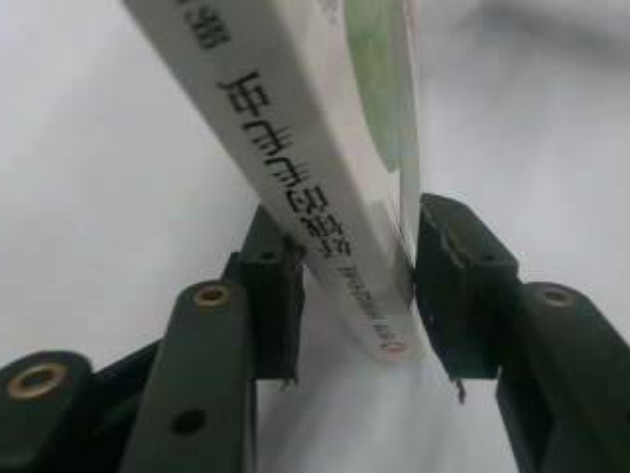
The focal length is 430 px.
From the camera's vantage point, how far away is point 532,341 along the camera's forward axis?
0.208 feet

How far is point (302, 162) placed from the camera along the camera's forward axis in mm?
64

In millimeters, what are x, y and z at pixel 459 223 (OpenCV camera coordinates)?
(29, -3, 85)

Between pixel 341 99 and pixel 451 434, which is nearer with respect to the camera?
pixel 341 99

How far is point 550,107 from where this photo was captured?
204mm

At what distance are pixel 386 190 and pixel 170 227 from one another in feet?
0.25

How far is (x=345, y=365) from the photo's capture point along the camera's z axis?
120mm

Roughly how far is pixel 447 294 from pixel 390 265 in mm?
12

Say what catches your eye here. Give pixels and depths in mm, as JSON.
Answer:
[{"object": "book", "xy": [329, 148], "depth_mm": 62}]

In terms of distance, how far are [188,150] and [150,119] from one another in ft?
0.06

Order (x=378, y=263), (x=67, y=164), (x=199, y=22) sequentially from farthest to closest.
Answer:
(x=67, y=164)
(x=378, y=263)
(x=199, y=22)

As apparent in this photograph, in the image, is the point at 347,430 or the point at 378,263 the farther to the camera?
the point at 347,430

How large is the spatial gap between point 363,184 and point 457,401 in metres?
0.08

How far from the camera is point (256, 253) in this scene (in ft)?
0.25

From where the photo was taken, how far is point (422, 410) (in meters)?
0.12

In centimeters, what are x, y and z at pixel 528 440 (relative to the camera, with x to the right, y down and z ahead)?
(3.3, 3.1, 6.4)

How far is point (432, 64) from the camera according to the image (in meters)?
0.21

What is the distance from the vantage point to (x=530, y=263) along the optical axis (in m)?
0.15
